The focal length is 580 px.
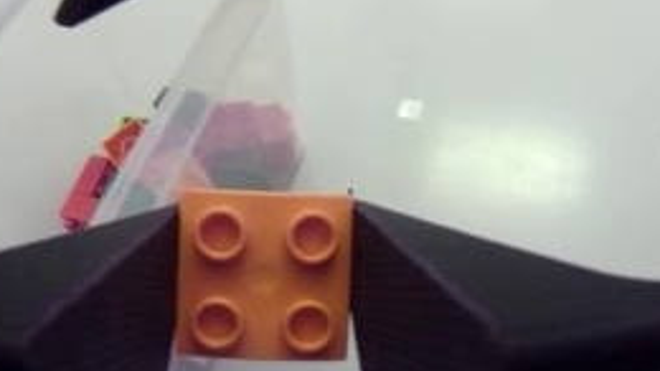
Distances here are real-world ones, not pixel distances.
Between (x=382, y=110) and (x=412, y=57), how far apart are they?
5.4 cm

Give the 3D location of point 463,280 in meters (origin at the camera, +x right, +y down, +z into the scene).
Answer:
(0.015, 0.011, 0.063)

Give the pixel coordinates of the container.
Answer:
[239, 59]

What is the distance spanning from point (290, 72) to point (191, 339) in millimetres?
250

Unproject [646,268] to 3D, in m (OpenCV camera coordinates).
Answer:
(0.188, 0.057, 0.306)

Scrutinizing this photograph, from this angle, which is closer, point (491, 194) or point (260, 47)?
point (260, 47)

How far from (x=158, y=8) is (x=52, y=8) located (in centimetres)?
14.5

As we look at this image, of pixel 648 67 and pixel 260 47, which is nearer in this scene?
pixel 260 47

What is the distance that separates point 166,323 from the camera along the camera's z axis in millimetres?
89

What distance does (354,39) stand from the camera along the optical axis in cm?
44.4

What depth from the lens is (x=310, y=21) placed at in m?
0.46

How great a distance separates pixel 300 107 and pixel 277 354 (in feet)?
1.08

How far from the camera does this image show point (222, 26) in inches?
8.28

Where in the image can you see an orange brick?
[267,275]

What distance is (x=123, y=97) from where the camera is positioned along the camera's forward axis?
1.462 feet

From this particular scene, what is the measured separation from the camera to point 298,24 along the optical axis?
18.27 inches

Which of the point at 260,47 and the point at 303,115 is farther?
the point at 303,115

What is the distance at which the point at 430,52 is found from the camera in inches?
16.60

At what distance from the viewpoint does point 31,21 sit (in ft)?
1.77
